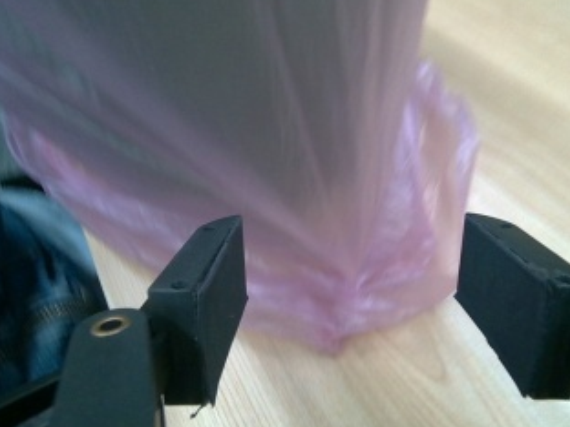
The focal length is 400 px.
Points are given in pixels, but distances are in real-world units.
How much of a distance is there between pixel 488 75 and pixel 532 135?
0.062 metres

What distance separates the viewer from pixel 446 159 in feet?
0.754

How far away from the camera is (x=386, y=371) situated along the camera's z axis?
0.569 ft

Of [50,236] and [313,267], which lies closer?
[313,267]

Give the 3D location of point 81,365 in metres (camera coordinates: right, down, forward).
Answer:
(-0.029, 0.022, 0.059)

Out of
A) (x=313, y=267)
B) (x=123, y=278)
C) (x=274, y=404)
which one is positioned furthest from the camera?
(x=123, y=278)

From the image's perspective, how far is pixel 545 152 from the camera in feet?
0.738

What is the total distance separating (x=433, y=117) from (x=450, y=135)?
0.019 meters

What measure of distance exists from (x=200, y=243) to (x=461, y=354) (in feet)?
0.460

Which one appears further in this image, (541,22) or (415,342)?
(541,22)

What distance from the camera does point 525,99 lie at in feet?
0.823

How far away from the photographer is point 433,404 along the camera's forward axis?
16.3 cm

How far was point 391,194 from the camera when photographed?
21.8cm

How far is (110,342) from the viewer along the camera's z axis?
0.064 meters

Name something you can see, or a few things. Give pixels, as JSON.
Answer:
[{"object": "bag", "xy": [254, 112]}]

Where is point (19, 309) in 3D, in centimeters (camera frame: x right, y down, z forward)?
(-15.3, 5.6, 24.3)

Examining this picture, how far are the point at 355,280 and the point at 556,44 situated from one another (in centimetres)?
24.6

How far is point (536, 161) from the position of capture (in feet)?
0.728
